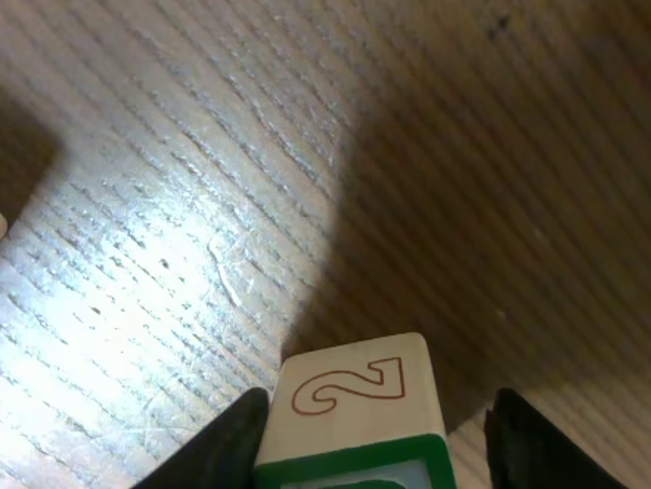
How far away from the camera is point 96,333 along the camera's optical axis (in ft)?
0.339

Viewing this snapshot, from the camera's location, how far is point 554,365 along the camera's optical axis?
0.317 feet

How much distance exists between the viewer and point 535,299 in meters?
0.092

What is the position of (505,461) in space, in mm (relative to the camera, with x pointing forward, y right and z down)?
(74, 29, 35)

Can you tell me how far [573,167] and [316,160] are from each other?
4.7cm

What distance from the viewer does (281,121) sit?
0.281 feet

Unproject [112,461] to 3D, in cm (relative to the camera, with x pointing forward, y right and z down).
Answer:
(11.5, -4.8, 5.0)

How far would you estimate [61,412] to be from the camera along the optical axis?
0.111 meters

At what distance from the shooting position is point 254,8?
0.080 metres

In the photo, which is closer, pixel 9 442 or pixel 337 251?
pixel 337 251

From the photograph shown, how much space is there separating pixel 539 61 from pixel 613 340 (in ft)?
0.191

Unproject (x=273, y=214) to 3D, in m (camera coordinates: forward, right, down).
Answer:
(0.092, -0.009, -0.006)

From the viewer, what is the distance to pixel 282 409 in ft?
0.275

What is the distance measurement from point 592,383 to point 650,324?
17 mm

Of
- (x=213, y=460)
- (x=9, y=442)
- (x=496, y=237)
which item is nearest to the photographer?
(x=213, y=460)

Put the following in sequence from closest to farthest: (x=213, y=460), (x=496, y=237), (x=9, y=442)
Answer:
(x=213, y=460)
(x=496, y=237)
(x=9, y=442)

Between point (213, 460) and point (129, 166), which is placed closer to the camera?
point (213, 460)

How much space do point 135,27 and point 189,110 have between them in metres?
0.015

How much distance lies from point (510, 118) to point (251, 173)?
4.7cm

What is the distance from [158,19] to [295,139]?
0.096ft

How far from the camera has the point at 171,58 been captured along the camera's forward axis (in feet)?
0.275

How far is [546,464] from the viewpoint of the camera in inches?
2.41

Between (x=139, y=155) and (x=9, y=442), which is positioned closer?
(x=139, y=155)
